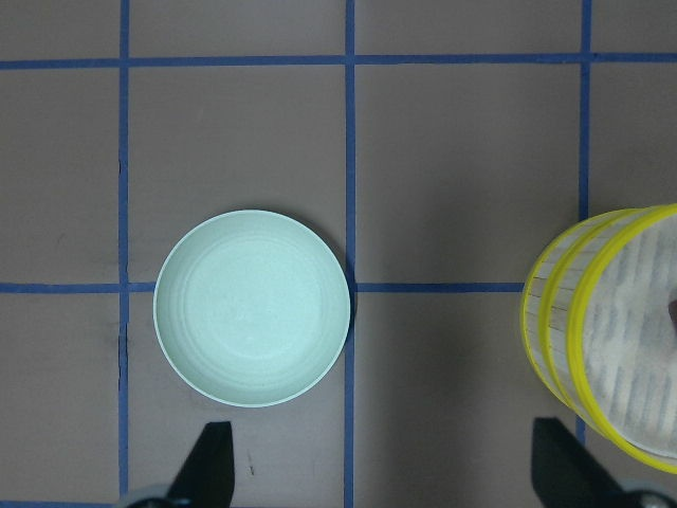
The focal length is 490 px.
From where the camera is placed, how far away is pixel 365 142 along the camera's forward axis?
0.517m

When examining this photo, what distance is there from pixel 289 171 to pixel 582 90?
0.318 metres

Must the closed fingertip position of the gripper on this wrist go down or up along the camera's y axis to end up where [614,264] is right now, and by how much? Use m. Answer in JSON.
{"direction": "up", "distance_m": 0.049}

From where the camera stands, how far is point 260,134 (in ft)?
1.709

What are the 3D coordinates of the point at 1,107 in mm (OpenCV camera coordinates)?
(-373, -159, 531)

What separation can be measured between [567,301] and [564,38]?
28.7 centimetres

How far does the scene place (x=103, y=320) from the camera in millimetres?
528

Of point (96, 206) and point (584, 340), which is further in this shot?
point (96, 206)

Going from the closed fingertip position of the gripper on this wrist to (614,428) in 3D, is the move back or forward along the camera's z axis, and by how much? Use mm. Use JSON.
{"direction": "forward", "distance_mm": 257}

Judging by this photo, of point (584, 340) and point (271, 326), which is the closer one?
point (584, 340)

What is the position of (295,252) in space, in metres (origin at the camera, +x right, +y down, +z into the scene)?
(-0.050, -0.001, 0.515)

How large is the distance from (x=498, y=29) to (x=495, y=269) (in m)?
0.252

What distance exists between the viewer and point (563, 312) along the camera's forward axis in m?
0.409

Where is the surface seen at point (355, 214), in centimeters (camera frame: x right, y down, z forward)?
(1.4, -4.1, 51.7)

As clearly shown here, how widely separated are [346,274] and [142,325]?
0.743 feet

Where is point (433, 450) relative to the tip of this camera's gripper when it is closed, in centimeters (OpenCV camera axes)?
(8.3, 15.0, 35.6)

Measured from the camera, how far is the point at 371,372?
20.38 inches

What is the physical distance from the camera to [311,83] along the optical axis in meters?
0.519

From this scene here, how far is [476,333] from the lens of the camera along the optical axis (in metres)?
0.513

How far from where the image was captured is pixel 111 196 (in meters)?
0.527

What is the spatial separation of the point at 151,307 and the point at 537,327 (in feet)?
1.291

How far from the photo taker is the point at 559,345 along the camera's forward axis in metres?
0.415

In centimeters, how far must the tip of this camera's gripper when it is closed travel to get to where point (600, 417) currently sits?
30.7

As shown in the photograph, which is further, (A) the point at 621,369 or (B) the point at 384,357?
(B) the point at 384,357

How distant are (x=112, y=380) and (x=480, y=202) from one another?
437 millimetres
